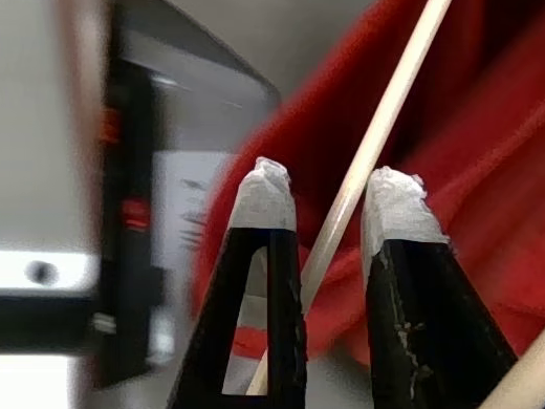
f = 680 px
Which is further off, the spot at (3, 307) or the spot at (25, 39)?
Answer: spot at (3, 307)
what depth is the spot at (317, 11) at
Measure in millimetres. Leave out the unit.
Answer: 917
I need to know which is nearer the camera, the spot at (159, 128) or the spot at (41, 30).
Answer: spot at (41, 30)
